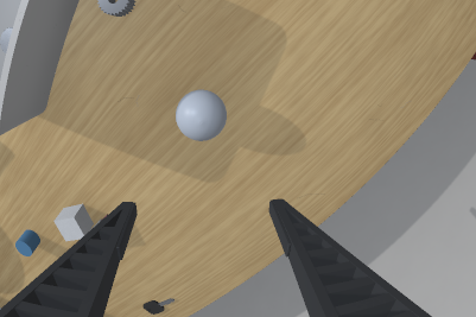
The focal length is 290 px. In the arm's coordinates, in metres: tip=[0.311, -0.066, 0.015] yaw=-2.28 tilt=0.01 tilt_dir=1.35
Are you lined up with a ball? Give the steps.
Ball: at (201, 115)
Where the gripper would land: (202, 126)
Error right in the image ≈ 0.000 m
Error up in the image ≈ 0.008 m
Image right, in the arm's axes = (cos(yaw), sin(yaw)) = (cos(-2.28), sin(-2.28)) = (-0.651, -0.759)
Image up, in the arm's axes = (-sin(yaw), cos(yaw)) = (0.759, -0.651)
Move = error right · image right + error up · image up = 0.000 · (-0.651, -0.759) + 0.008 · (0.759, -0.651) = (0.006, -0.005) m
Target = tip + move = (0.311, -0.066) + (0.006, -0.005) = (0.317, -0.071) m
Distance to move = √(0.006² + (-0.005)²) = 0.008 m
Lined up (within 0.02 m)? 0.008 < 0.02, so yes
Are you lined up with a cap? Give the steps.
Cap: at (27, 242)
Where the gripper would land: (202, 126)
Error right in the image ≈ -0.196 m
Error up in the image ≈ -0.140 m
Image right, in the arm's axes = (cos(yaw), sin(yaw)) = (cos(-2.28), sin(-2.28)) = (-0.651, -0.759)
Image up, in the arm's axes = (-sin(yaw), cos(yaw)) = (0.759, -0.651)
Move = error right · image right + error up · image up = -0.196 · (-0.651, -0.759) + (-0.140) · (0.759, -0.651) = (0.021, 0.240) m
Target = tip + move = (0.311, -0.066) + (0.021, 0.240) = (0.332, 0.174) m
Distance to move = √(0.021² + 0.240²) = 0.241 m
Lined up (within 0.02 m)? 0.241 ≥ 0.02, so no
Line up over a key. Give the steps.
Key: at (156, 305)
Where the gripper would land: (202, 126)
Error right in the image ≈ -0.062 m
Error up in the image ≈ -0.244 m
Image right, in the arm's axes = (cos(yaw), sin(yaw)) = (cos(-2.28), sin(-2.28)) = (-0.651, -0.759)
Image up, in the arm's axes = (-sin(yaw), cos(yaw)) = (0.759, -0.651)
Move = error right · image right + error up · image up = -0.062 · (-0.651, -0.759) + (-0.244) · (0.759, -0.651) = (-0.145, 0.206) m
Target = tip + move = (0.311, -0.066) + (-0.145, 0.206) = (0.166, 0.140) m
Distance to move = √((-0.145)² + 0.206²) = 0.252 m
Lined up before the move (within 0.02 m)? 0.252 ≥ 0.02, so no
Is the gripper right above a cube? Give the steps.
Cube: at (74, 222)
Where the gripper would land: (202, 126)
Error right in the image ≈ -0.125 m
Error up in the image ≈ -0.099 m
Image right, in the arm's axes = (cos(yaw), sin(yaw)) = (cos(-2.28), sin(-2.28)) = (-0.651, -0.759)
Image up, in the arm's axes = (-sin(yaw), cos(yaw)) = (0.759, -0.651)
Move = error right · image right + error up · image up = -0.125 · (-0.651, -0.759) + (-0.099) · (0.759, -0.651) = (0.006, 0.159) m
Target = tip + move = (0.311, -0.066) + (0.006, 0.159) = (0.317, 0.093) m
Distance to move = √(0.006² + 0.159²) = 0.159 m
Lined up (within 0.02 m)? 0.159 ≥ 0.02, so no
